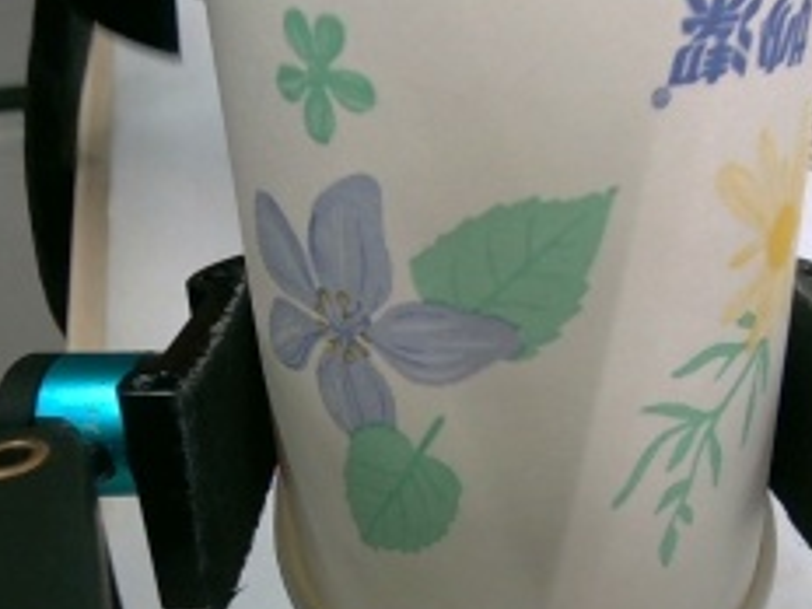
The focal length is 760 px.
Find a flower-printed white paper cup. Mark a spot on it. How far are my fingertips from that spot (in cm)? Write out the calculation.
Where the fingertips would meet: at (507, 390), depth ≈ 11.2 cm
Flower-printed white paper cup: at (516, 96), depth ≈ 6.0 cm
Ahead = object depth - fingertip depth = 6.0 - 11.2 = -5.2 cm
Right of the fingertips ≈ -0.3 cm
Down from the fingertips ≈ -2.6 cm
Distance = sqrt(ahead^2 + right^2 + down^2) = sqrt((-5.2)^2 + (-0.3)^2 + (-2.6)^2) = 5.8 cm
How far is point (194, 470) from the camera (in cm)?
8.0
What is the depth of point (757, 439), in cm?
8.5
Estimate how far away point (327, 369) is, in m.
0.077
